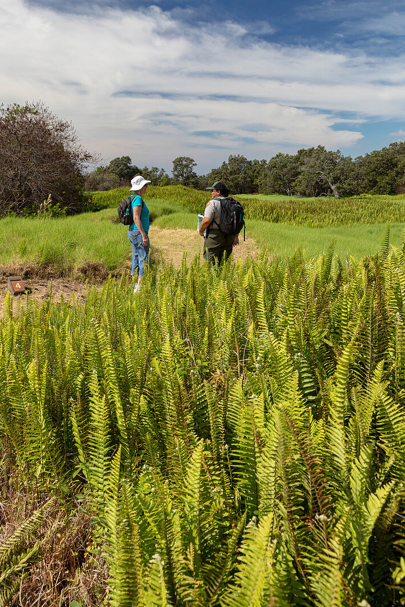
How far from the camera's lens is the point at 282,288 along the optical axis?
197 cm

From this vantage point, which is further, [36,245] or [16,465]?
[36,245]

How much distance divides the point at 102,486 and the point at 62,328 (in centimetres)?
134

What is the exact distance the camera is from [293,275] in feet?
7.62

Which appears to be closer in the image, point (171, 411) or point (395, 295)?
point (171, 411)

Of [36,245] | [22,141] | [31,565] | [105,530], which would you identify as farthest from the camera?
[22,141]

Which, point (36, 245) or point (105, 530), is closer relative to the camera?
point (105, 530)

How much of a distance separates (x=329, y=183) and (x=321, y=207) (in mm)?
36827

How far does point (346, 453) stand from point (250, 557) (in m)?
0.37

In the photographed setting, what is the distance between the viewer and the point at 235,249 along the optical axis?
10.9 metres

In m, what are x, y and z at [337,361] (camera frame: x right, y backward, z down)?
(0.53, -1.43, 0.23)

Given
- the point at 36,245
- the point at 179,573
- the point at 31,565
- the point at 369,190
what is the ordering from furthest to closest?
the point at 369,190, the point at 36,245, the point at 31,565, the point at 179,573

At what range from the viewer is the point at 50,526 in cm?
123

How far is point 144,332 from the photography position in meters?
1.96

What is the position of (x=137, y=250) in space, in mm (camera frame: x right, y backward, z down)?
(-1222, -6766, -994)

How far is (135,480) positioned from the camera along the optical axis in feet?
3.73

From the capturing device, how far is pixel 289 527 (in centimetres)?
70

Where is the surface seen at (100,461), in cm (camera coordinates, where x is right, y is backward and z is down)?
(-31, -110, 48)

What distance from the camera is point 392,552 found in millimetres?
746

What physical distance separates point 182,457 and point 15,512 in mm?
773

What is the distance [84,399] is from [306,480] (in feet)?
3.24

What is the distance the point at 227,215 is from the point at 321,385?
4805 mm

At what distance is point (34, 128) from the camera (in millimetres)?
16855
